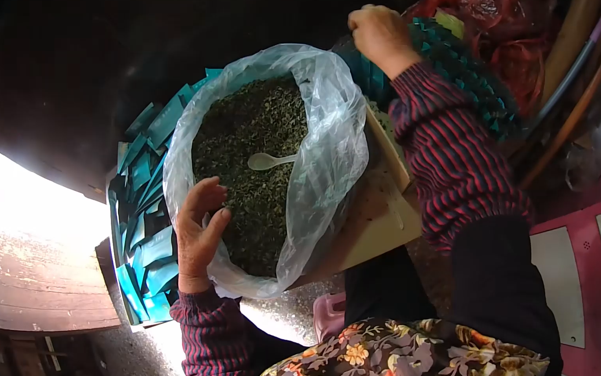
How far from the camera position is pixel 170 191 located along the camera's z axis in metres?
0.377

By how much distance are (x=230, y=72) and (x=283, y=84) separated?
0.098 meters

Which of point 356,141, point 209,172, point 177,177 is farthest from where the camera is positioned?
point 209,172

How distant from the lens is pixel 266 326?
2.855ft

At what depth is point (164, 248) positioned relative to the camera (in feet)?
1.209

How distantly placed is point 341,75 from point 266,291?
328 mm

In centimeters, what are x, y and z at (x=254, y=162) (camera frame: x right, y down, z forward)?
(-8.8, -4.8, 45.0)

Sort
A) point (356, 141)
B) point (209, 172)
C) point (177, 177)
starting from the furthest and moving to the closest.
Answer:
point (209, 172), point (177, 177), point (356, 141)

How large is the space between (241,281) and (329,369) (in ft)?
0.630

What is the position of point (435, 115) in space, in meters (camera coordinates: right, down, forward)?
(0.143, -0.080, 0.222)

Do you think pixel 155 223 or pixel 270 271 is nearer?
pixel 270 271

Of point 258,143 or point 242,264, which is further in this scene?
point 258,143

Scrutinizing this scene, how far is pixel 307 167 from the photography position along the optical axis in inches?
13.63

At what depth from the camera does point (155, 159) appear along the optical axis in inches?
20.06

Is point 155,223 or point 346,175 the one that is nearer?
point 346,175

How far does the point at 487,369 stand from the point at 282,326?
0.919m

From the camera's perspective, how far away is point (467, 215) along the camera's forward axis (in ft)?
0.643

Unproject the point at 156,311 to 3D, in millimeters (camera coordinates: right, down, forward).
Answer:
(-310, 251, 391)

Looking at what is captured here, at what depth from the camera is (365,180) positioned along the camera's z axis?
43.0 cm

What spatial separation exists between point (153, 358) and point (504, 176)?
5.212ft

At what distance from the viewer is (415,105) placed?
237mm

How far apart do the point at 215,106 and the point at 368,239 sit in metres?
0.386

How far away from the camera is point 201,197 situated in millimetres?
315
